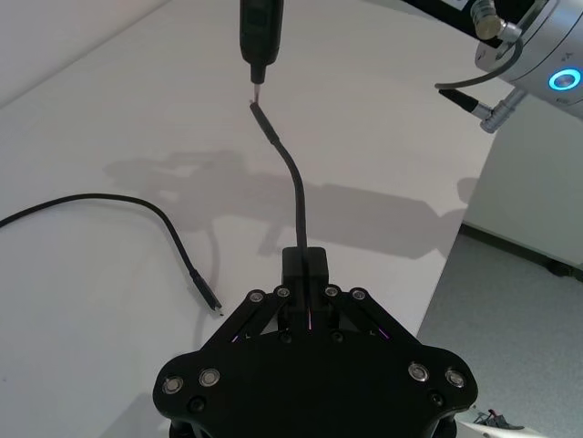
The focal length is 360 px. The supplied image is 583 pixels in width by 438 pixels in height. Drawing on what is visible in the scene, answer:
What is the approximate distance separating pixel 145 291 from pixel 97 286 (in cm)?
3.8

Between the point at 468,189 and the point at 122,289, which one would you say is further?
the point at 468,189

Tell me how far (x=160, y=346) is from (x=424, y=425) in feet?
0.711

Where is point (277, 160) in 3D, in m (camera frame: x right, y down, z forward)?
(-0.014, -0.064, 0.379)

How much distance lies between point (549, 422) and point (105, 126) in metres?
1.138

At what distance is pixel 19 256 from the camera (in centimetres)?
29.0

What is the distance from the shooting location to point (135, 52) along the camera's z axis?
497 mm

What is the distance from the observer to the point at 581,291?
111.0 cm

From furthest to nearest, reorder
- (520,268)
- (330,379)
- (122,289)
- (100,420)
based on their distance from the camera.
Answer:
(520,268)
(122,289)
(100,420)
(330,379)

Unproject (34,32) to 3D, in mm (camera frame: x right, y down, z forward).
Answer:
(-299, -219, 414)

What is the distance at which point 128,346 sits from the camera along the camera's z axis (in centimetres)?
25.6

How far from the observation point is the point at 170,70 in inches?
18.89

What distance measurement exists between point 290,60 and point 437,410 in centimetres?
50.8

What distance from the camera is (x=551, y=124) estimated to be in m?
0.788

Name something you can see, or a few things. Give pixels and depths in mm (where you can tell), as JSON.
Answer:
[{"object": "floor", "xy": [528, 356], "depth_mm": 967}, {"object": "data cable", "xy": [296, 179]}]

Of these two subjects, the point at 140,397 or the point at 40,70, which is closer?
the point at 140,397

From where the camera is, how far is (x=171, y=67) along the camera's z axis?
1.591 ft

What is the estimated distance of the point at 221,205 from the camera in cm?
33.8
